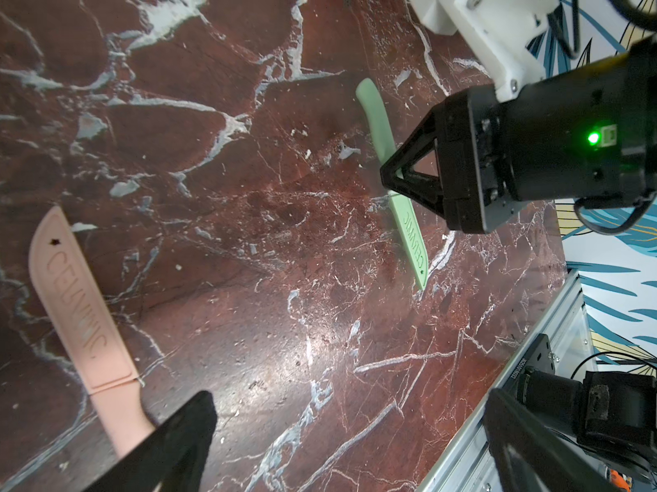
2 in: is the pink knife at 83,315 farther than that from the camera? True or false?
True.
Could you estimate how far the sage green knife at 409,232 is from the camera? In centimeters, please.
25
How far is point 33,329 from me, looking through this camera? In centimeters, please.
14
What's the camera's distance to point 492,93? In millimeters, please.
128
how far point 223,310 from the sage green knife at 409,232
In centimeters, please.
17
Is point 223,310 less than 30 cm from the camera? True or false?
True.
